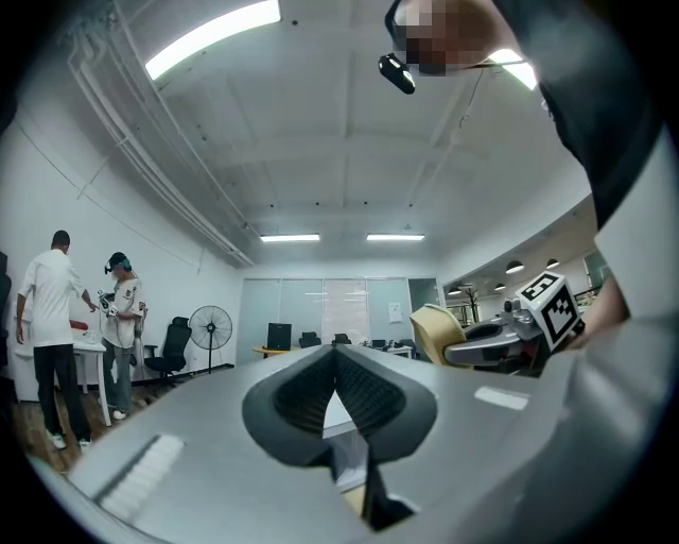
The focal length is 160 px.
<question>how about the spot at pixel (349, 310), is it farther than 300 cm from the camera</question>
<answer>Yep.</answer>
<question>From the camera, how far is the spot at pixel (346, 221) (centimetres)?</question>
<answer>Depth: 413.0 cm.</answer>
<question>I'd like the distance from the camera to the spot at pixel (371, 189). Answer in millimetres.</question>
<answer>Roughly 3160 mm from the viewpoint.</answer>
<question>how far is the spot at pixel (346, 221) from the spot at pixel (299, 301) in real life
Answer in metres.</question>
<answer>About 2.436 m, straight-line.</answer>
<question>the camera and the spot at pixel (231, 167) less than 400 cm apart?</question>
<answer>Yep.</answer>
